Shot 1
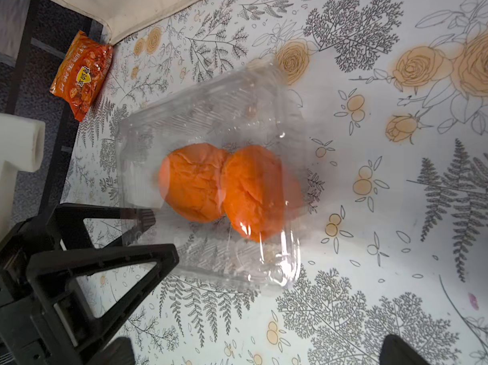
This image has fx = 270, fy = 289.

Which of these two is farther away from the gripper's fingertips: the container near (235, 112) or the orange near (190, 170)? container
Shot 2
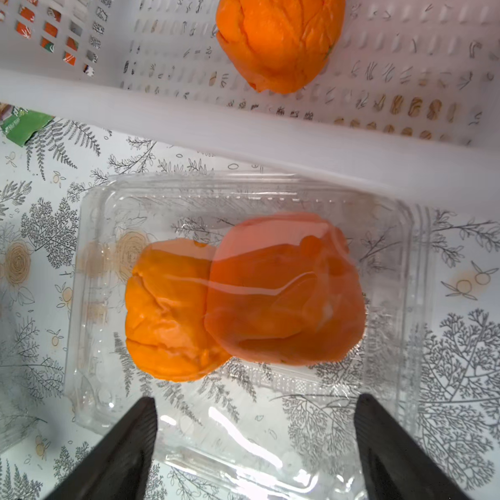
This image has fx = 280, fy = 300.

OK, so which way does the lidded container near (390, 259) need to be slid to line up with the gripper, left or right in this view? left
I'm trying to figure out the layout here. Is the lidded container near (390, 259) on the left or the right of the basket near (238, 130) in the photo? right
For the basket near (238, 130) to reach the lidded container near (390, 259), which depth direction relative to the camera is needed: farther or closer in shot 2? farther
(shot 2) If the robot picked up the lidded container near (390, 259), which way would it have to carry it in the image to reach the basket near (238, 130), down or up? up
